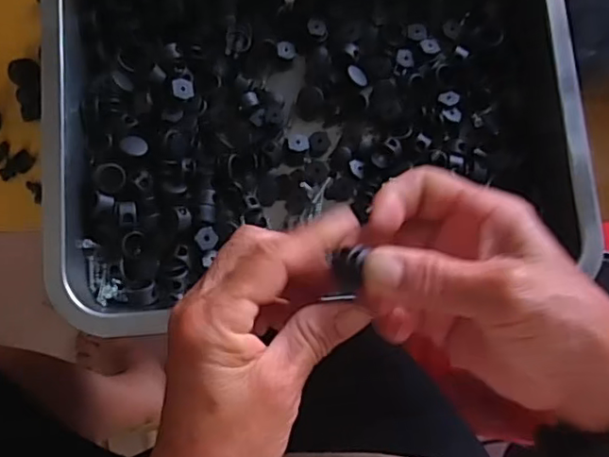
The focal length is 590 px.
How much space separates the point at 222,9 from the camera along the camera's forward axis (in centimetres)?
36.7

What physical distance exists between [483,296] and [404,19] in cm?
23.3

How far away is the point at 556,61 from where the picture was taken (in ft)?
1.190

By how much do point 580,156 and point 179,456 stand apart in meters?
0.279

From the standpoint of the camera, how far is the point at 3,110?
36.8 centimetres

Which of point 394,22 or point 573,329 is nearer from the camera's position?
point 573,329

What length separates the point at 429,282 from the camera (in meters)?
0.239

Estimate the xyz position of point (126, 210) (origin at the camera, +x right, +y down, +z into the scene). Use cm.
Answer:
(-10.3, -1.1, 33.3)

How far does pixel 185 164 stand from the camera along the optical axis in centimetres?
34.5

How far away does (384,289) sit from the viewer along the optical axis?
0.245 m

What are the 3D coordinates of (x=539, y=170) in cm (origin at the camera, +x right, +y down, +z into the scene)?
(14.5, -3.6, 37.2)

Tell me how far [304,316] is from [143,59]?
20.8 centimetres

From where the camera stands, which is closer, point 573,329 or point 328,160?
point 573,329

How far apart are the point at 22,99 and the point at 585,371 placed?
0.345m

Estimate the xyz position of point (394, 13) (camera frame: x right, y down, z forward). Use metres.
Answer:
(0.059, -0.144, 0.394)

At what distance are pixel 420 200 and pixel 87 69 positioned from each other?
22.4cm

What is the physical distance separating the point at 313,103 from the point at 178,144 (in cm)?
9.3

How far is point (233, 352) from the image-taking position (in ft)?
0.753

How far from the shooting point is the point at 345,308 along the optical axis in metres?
0.254

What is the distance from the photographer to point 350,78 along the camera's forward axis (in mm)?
376

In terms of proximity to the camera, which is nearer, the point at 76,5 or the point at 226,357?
the point at 226,357

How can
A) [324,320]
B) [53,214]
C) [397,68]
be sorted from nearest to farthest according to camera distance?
[324,320] < [53,214] < [397,68]

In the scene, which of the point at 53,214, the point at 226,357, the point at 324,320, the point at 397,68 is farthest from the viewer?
the point at 397,68
